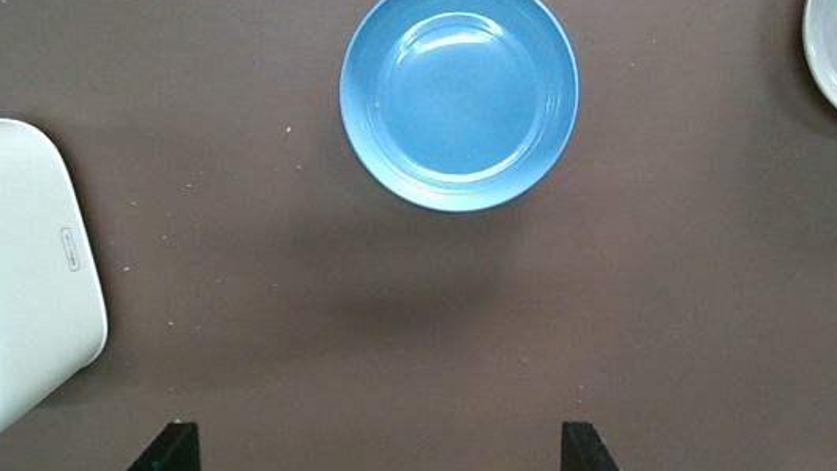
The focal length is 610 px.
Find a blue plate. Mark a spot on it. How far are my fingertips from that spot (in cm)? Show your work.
Where the fingertips would meet: pixel (383, 434), depth ~ 16.4 cm
Blue plate: pixel (460, 76), depth ~ 52.2 cm
Ahead = object depth - fingertip depth = 52.2 - 16.4 = 35.8 cm
Right of the fingertips ~ 4.3 cm
Down from the fingertips ~ -17.0 cm
Straight-line distance = sqrt(ahead**2 + right**2 + down**2) = sqrt(35.8**2 + 4.3**2 + (-17.0)**2) = 39.9 cm
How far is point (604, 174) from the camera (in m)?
0.546
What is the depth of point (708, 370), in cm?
58.5
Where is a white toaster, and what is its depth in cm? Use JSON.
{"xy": [8, 286], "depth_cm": 43.2}
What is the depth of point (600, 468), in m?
0.124
